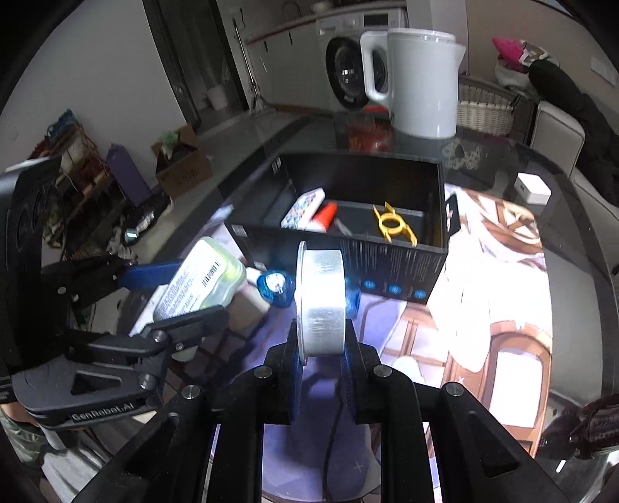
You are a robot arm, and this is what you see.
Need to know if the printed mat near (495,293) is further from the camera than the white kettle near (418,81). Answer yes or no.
No.
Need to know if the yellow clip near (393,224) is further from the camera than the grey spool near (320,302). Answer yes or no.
Yes.
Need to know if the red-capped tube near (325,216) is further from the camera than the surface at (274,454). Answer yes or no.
Yes.
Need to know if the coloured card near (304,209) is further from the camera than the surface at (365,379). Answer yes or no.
Yes.
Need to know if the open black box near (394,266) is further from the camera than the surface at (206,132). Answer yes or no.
No.
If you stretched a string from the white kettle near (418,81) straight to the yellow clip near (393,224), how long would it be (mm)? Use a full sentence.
A string stretched from the white kettle near (418,81) to the yellow clip near (393,224) would measure 301 mm.
